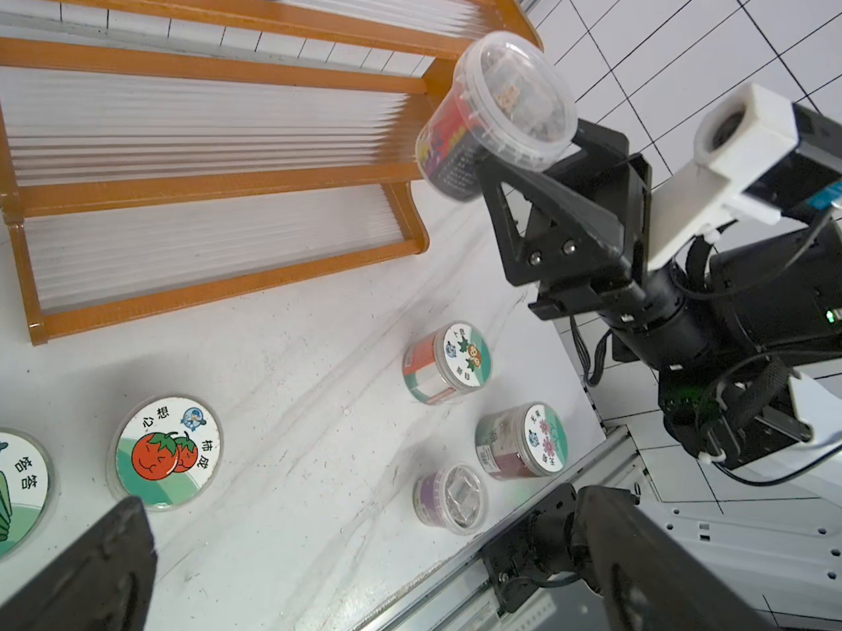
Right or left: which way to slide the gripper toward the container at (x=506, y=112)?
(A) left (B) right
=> B
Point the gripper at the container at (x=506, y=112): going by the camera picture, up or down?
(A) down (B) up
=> B
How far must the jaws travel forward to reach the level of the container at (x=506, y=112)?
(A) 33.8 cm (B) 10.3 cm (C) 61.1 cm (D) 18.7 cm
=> D
